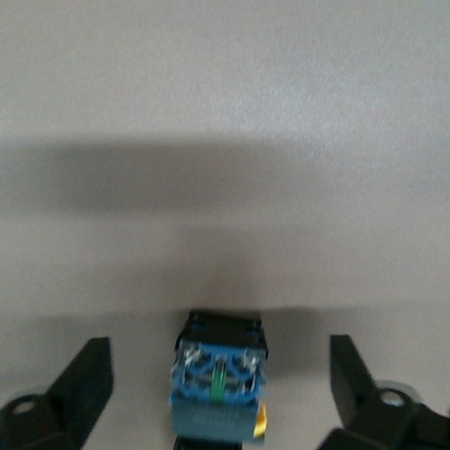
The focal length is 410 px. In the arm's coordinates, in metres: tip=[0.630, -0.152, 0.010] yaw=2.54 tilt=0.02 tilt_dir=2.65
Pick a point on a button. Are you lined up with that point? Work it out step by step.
Button: at (219, 387)
Where the gripper would land: (220, 346)
Error right in the picture ~ 0.000 m
Error up in the picture ~ -0.006 m
Picture right, in the arm's axes = (cos(yaw), sin(yaw)) = (cos(2.54), sin(2.54)) = (-0.824, 0.566)
Picture up, in the arm's axes = (-sin(yaw), cos(yaw)) = (-0.566, -0.824)
Move = error right * picture right + error up * picture up = 0.000 * (-0.824, 0.566) + (-0.006) * (-0.566, -0.824) = (0.003, 0.005) m
Goal = tip + move = (0.630, -0.152) + (0.003, 0.005) = (0.633, -0.147) m
Distance to move = sqrt(0.003**2 + 0.005**2) = 0.006 m
Lined up (within 0.02 m)? 0.006 < 0.02, so yes
